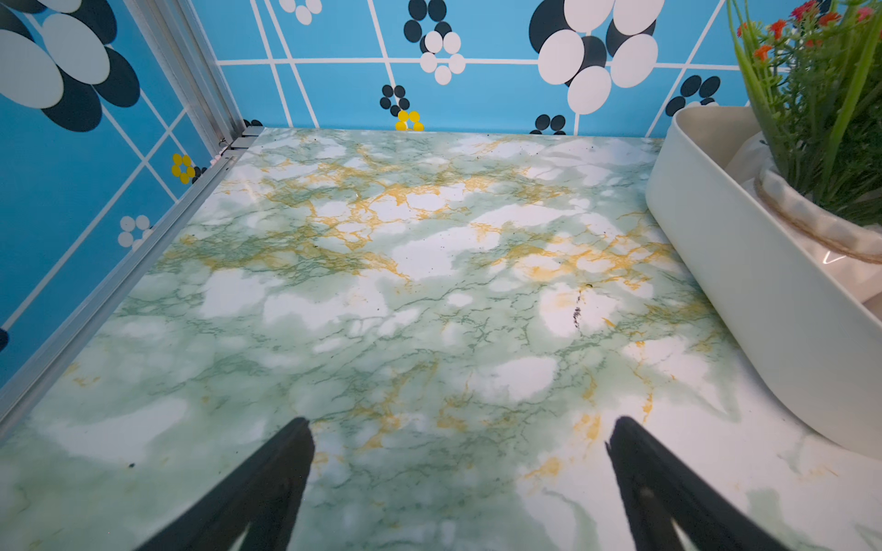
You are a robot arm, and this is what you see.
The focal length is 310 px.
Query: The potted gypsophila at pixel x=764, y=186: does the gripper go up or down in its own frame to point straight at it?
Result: Up
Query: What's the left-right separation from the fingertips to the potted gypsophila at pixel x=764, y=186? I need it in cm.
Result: Right: 19.8 centimetres
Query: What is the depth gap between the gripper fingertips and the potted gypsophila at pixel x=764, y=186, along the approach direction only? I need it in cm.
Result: 13.3 centimetres
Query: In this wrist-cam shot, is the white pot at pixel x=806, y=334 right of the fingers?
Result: Yes
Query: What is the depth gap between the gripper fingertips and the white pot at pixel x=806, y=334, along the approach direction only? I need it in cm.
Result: 6.3 centimetres
